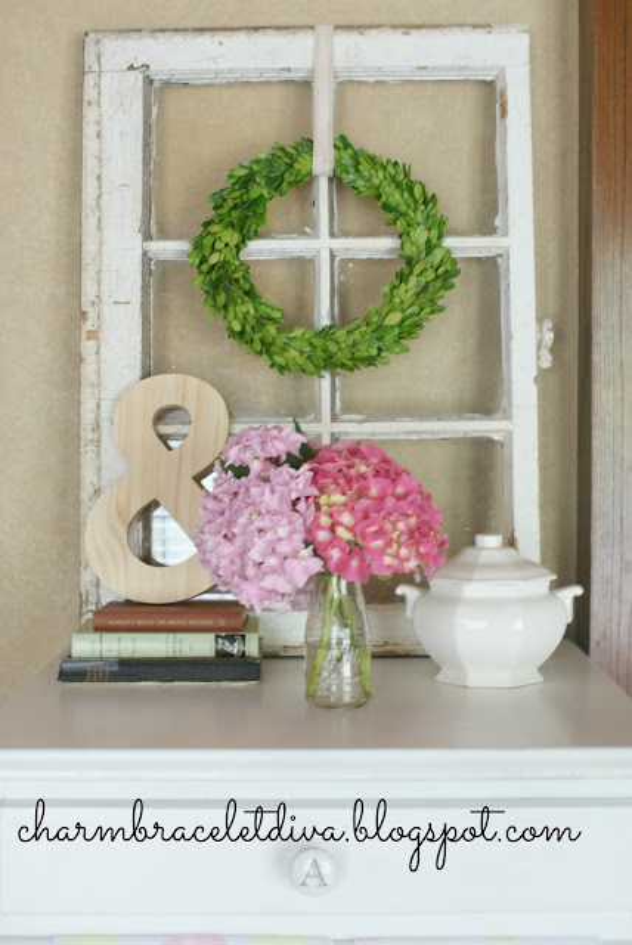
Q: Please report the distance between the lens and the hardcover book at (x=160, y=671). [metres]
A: 1.61
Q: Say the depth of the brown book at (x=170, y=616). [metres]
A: 1.65
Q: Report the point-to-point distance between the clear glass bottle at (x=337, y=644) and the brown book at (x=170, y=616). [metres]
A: 0.21
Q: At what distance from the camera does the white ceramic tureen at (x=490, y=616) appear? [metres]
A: 1.57
